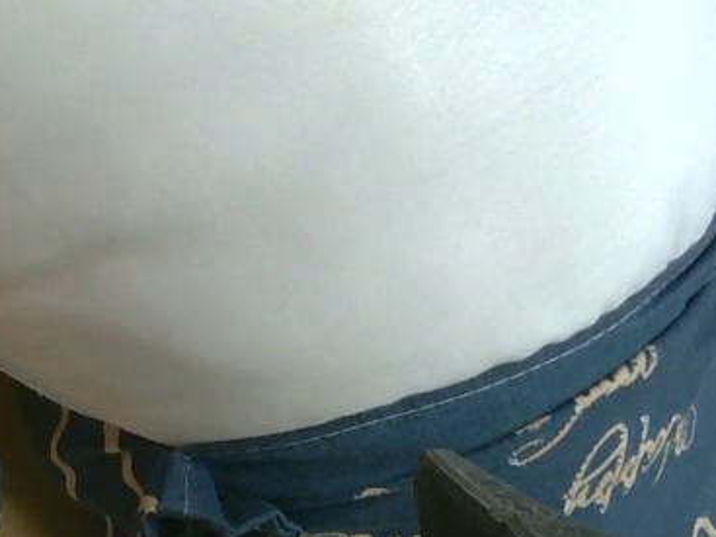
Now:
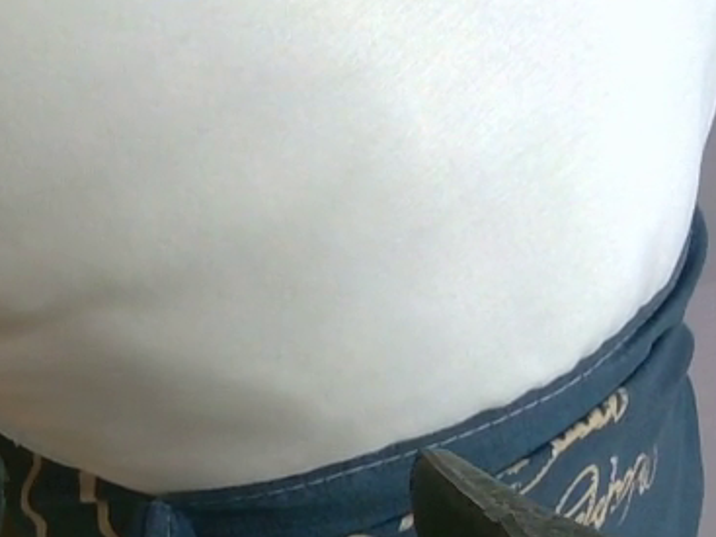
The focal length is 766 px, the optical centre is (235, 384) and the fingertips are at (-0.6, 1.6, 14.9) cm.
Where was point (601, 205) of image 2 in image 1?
[620, 153]
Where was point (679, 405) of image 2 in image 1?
out of view
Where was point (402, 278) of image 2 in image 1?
[405, 228]
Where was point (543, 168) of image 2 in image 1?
[552, 115]
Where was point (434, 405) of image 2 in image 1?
[445, 358]
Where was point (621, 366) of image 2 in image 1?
[650, 321]
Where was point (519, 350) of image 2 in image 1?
[534, 303]
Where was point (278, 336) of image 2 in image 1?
[279, 287]
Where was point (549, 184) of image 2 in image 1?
[560, 131]
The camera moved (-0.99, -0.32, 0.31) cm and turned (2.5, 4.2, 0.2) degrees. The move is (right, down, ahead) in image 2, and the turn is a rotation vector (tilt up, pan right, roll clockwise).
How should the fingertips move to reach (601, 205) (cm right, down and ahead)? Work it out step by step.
Same point in image 1: (620, 153)
Lens distortion: small
Corrected for the turn = (620, 153) rotated by (-2.5, -4.2, -0.2) degrees = (547, 195)
Disparity in x = 547 - 601 = -54 px
Pixels from centre = 547 - 235 = 312 px
Depth = (focal length · move right - pixels from centre · move ahead) / disparity = (766 · (-0.99) - 312 · 0.31) / (-54) = (-758.34 - 96.72) / (-54) = -855.06 / (-54) = 15.8 cm
Right of the camera = (x - centre x) · depth / focal length = (601 - 235) · 15.8 / 766 = 7.5 cm
Down from the camera = (y - centre y) · depth / focal length = (205 - 384) · 15.8 / 766 = -3.7 cm
From the fingertips = (right, down, depth) - fingertips = (7.5, -3.7, 15.8) - (-0.6, 1.6, 14.9) = (8.1, -5.3, 0.9) cm
Between the fingers? no
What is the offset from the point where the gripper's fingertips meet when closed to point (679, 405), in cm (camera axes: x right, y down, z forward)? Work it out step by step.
Same point in image 1: out of view, so can't triangulate
Depth ≈ 28.1 cm
Right of the camera ≈ 16.5 cm
Down from the camera ≈ 0.8 cm
From the fingertips = (right, down, depth) - fingertips = (16.5, 0.8, 28.1) - (-0.6, 1.6, 14.9) = (17.1, -0.8, 13.2) cm
Between the fingers? no
